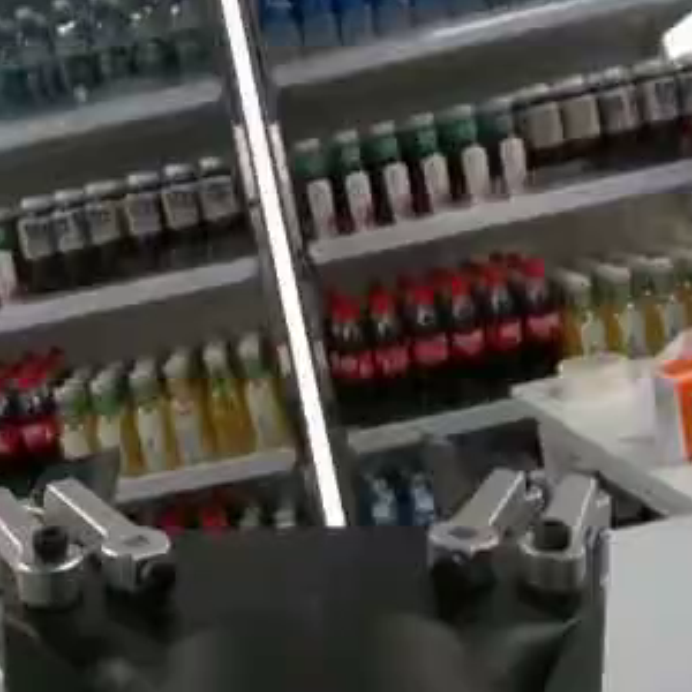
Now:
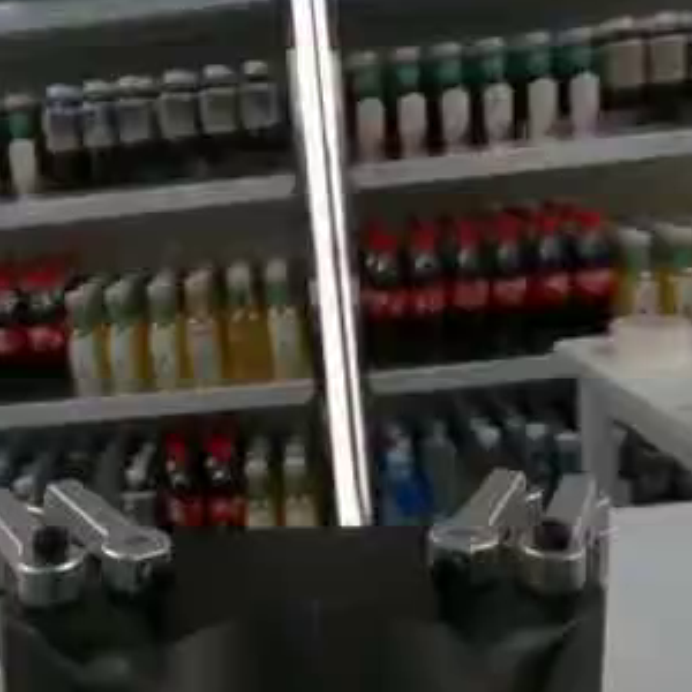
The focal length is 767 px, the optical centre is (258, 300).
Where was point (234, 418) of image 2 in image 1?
[223, 491]
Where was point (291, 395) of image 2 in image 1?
[275, 463]
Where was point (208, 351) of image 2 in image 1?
[193, 430]
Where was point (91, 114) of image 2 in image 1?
[62, 220]
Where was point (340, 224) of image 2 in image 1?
[302, 299]
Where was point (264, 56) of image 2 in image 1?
[217, 152]
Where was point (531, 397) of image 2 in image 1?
[503, 440]
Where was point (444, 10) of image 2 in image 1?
[378, 91]
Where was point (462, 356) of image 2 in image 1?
[431, 409]
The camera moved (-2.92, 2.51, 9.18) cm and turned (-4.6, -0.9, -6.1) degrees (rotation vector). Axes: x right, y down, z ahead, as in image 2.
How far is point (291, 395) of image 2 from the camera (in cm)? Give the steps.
Same point in image 1: (275, 463)
Lens distortion: small
Without the rotation = (275, 463) rotated by (4.6, 0.9, 6.1) degrees = (273, 401)
Shift in x = 273 - 291 = -18 px
Pixels from centre = 273 - 258 = 15 px
Depth = (focal length · move right - pixels from centre · move ahead) / shift = (767 · (-2.92) - 15 · 9.18) / (-18) = (-2239.64 - 137.7) / (-18) = -2377.34 / (-18) = 132.1 cm
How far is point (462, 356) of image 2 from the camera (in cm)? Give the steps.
Same point in image 1: (431, 409)
Lens distortion: small
Without the rotation = (431, 409) rotated by (4.6, 0.9, 6.1) degrees = (433, 365)
Shift in x = 433 - 462 = -29 px
Pixels from centre = 433 - 258 = 175 px
Depth = (focal length · move right - pixels from centre · move ahead) / shift = (767 · (-2.92) - 175 · 9.18) / (-29) = (-2239.64 - 1606.5) / (-29) = -3846.14 / (-29) = 132.6 cm
